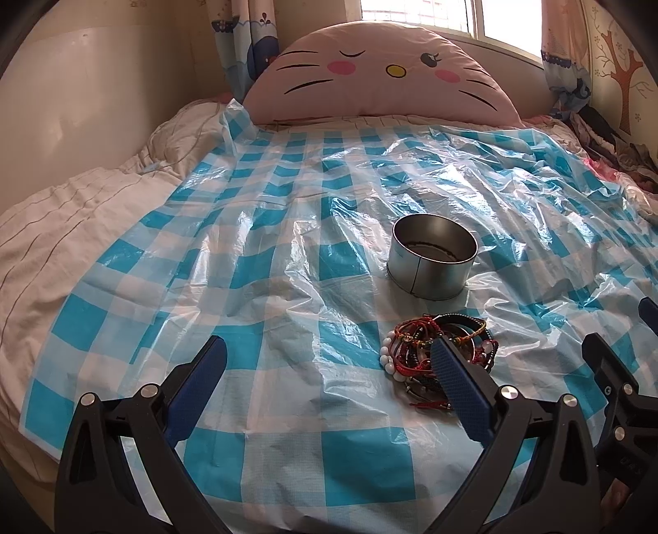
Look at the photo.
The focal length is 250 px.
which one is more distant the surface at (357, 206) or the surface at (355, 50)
surface at (355, 50)
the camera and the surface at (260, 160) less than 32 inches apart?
yes
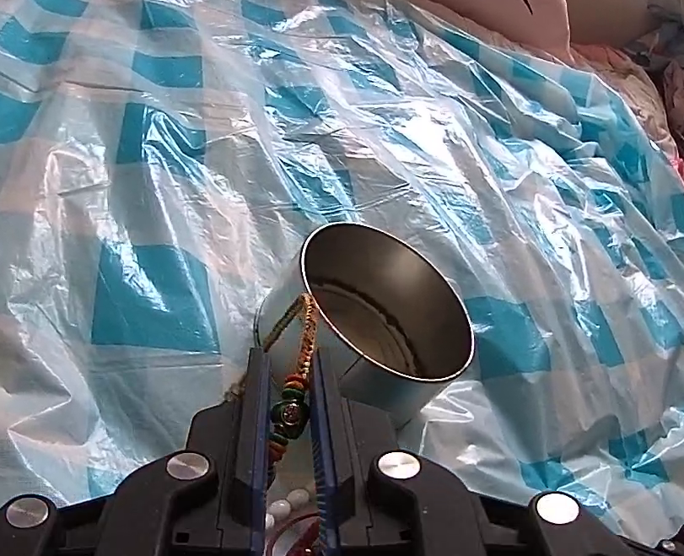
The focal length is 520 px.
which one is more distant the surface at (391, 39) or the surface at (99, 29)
surface at (391, 39)
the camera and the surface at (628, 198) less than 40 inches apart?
yes
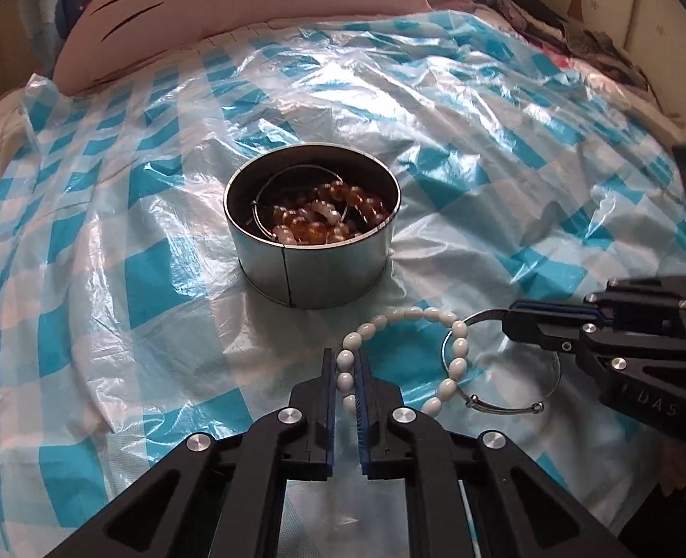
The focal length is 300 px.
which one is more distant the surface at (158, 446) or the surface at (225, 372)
surface at (225, 372)
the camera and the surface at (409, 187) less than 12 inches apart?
yes
